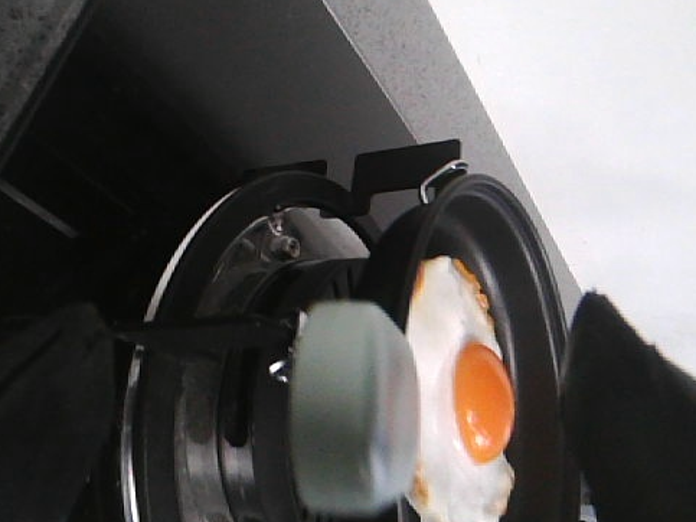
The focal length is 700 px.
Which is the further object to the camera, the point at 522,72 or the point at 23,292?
the point at 522,72

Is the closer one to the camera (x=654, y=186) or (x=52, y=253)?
(x=52, y=253)

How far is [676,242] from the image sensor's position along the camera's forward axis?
0.61 metres

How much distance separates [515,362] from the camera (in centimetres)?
30.9

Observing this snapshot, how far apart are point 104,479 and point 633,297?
626 millimetres

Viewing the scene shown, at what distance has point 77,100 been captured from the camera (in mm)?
204

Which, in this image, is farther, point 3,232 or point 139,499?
point 139,499

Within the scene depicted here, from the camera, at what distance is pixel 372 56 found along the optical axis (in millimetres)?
370

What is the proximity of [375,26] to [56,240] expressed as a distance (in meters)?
0.23

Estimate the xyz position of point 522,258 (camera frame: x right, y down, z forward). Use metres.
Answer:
(0.073, -0.001, 0.294)

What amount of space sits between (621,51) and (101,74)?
335 mm

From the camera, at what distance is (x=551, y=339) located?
0.31m

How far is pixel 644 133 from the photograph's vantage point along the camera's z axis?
492 mm

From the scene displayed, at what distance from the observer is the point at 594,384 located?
0.10 meters

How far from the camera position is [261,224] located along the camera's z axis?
257mm

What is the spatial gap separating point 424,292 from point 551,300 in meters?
0.10

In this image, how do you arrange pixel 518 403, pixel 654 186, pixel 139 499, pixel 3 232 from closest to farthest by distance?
pixel 3 232 < pixel 139 499 < pixel 518 403 < pixel 654 186

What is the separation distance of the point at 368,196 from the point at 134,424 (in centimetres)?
14.5

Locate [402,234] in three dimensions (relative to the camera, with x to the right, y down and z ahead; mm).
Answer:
(16, -8, 205)

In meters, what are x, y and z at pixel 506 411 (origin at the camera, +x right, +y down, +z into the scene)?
(0.058, 0.055, 0.263)

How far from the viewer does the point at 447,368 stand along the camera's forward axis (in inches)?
9.47

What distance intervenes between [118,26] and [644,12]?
0.31 meters

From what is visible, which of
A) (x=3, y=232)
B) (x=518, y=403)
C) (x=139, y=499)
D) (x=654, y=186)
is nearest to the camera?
(x=3, y=232)
